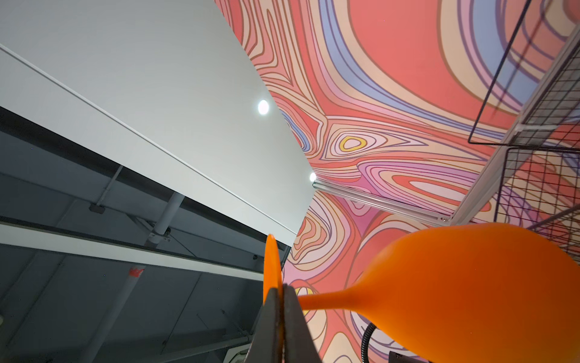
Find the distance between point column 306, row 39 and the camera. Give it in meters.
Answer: About 0.367 m
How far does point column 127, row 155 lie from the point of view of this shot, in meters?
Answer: About 1.235 m
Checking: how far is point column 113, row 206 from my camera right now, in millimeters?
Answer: About 1641 mm
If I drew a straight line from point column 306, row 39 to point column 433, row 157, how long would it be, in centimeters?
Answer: About 36.9 cm
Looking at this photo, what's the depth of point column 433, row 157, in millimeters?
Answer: About 461 mm
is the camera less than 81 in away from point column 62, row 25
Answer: Yes
